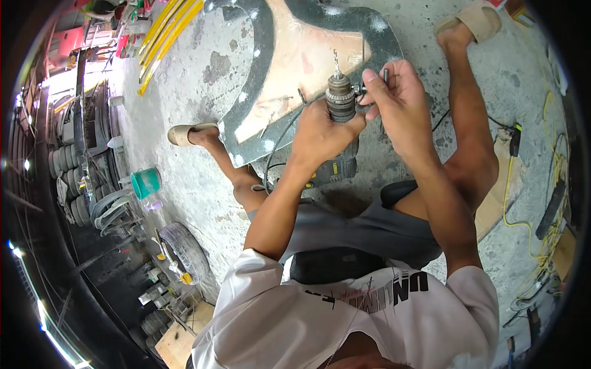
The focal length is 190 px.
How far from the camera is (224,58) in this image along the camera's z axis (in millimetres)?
727

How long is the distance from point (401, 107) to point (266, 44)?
47.5cm

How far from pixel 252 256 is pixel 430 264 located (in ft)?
2.45

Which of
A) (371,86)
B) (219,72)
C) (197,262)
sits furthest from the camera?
(197,262)

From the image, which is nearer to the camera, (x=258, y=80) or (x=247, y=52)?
(x=258, y=80)

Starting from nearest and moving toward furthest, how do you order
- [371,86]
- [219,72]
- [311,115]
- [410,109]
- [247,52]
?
[410,109], [371,86], [311,115], [247,52], [219,72]

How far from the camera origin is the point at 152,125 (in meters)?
1.21

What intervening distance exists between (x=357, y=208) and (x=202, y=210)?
3.247ft

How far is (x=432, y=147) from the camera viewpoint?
0.18 meters

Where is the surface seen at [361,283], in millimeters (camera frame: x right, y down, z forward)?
(129, 196, 311)

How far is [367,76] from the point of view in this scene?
0.645 feet

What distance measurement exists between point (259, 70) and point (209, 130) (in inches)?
17.02

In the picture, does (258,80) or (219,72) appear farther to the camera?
(219,72)

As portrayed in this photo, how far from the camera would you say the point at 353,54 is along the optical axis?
1.216 ft

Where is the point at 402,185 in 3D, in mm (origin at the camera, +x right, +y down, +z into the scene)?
(275, 10, 426)

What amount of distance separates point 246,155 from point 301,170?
1.254 ft

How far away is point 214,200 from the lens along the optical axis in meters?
1.07

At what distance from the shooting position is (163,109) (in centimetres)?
105.6

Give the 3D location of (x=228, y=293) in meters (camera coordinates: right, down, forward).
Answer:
(-0.110, 0.186, 0.263)

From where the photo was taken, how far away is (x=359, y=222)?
414 mm

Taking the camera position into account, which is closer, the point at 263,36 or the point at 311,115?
the point at 311,115

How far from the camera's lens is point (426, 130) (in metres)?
0.17

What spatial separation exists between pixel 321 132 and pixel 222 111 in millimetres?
743
